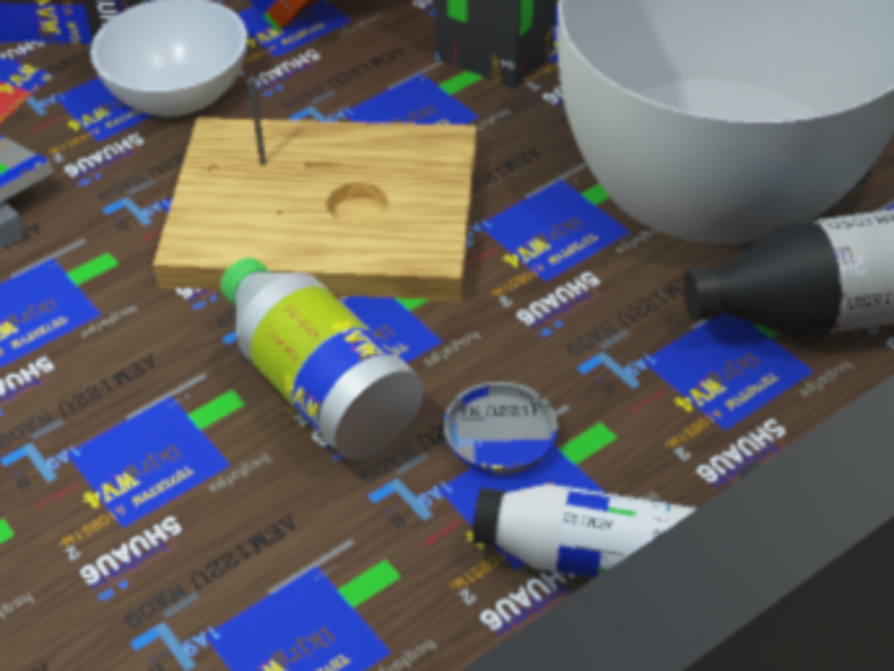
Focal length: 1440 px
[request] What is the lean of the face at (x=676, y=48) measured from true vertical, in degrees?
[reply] 23
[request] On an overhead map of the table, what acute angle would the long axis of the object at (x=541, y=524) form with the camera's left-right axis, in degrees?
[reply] 12
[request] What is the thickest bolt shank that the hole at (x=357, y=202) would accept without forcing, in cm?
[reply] 4.0
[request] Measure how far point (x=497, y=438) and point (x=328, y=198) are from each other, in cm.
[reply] 21.6
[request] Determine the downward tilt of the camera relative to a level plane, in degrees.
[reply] 47
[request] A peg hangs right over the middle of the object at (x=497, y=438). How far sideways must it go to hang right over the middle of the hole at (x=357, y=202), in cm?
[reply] 19.8
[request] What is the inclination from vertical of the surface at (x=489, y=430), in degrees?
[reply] 90
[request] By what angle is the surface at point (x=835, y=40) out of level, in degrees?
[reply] 75
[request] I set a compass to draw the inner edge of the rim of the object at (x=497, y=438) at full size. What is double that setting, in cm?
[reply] 6.0
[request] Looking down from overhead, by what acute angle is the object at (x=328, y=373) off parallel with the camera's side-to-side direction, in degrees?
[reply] 51
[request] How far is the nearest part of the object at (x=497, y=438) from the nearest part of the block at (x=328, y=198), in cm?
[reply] 7.8
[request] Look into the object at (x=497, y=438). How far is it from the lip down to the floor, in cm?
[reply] 0.8
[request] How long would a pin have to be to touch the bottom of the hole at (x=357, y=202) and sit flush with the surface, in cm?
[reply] 1.4
